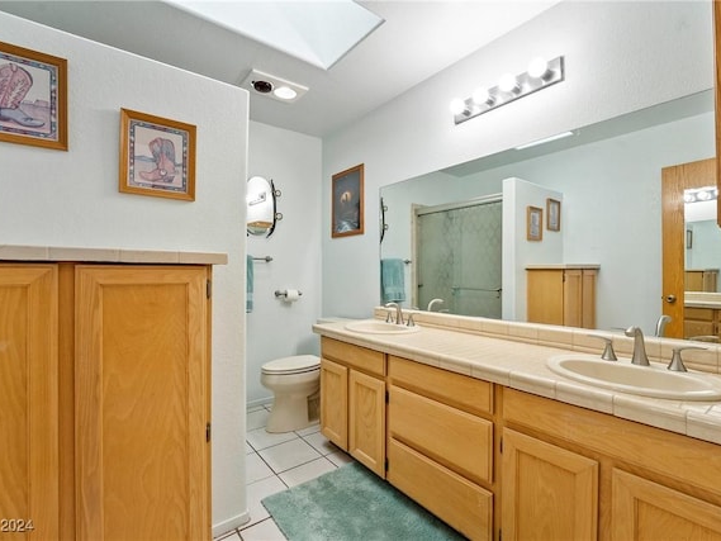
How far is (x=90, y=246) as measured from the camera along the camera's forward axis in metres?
1.23

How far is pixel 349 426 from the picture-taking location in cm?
201

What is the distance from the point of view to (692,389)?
107 cm

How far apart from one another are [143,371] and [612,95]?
82.8 inches

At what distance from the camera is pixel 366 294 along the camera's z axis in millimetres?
2822

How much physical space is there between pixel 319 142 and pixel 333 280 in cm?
136

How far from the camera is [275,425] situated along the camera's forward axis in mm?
2481

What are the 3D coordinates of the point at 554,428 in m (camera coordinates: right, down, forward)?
(0.63, 0.51, 1.10)

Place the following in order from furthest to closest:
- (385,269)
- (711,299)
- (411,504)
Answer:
(385,269)
(411,504)
(711,299)

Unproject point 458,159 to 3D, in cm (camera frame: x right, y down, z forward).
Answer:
(61, -69, 211)

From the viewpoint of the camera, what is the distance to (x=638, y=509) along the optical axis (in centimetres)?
93

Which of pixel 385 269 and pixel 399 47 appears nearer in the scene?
pixel 399 47

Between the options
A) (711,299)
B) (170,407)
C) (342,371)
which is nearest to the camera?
(170,407)

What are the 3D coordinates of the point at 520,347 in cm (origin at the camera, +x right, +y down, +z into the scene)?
(77, 37, 163)

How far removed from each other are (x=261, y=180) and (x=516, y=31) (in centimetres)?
211

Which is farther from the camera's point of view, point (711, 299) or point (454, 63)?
point (454, 63)

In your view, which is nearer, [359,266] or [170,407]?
[170,407]

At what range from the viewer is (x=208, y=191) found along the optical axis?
1.47 metres

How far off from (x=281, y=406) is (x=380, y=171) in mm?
1915

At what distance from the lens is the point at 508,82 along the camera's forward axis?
181cm

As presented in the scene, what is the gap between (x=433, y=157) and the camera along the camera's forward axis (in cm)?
226

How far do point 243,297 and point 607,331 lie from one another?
1.65m

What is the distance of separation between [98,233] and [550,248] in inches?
79.0
